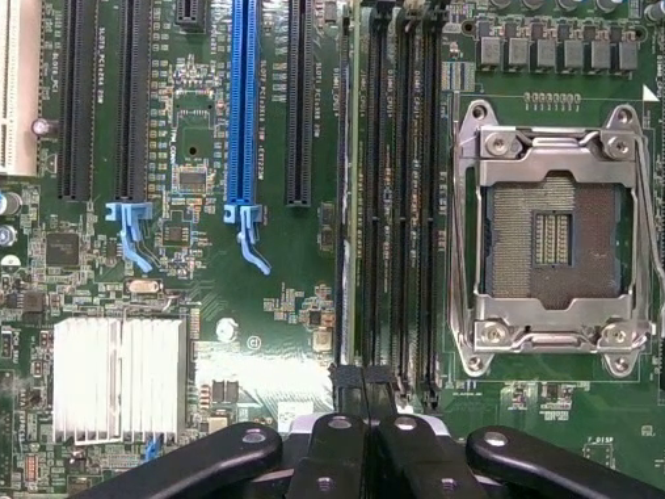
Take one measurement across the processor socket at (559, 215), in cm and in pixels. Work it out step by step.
Real span ≈ 8.3 cm
Edge pixels: (558, 352), (560, 128)
Apparent span = √((560 - 558)² + (352 - 128)²) = 224 px
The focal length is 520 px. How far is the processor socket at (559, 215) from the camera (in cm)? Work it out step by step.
Distance from the camera = focal length · real span / apparent span = 520 · 8.3 / 224 = 19.3 cm
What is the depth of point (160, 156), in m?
0.194
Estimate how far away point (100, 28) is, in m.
0.194
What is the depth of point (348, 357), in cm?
18.8
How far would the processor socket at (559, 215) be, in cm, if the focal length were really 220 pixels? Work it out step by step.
Distance from the camera = focal length · real span / apparent span = 220 · 8.3 / 224 = 8.2 cm
